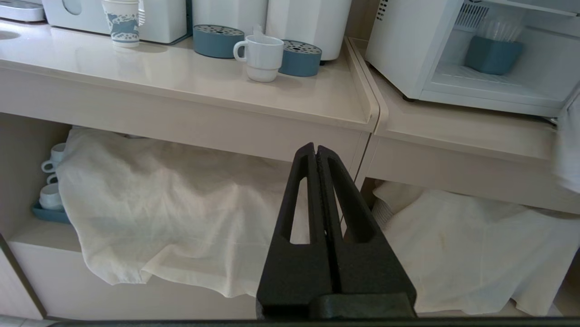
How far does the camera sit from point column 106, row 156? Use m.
0.789 m
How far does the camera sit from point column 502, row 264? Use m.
0.754 m
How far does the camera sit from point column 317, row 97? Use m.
0.556 m
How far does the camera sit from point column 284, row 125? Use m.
0.507 m
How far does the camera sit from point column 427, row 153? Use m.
0.511 m
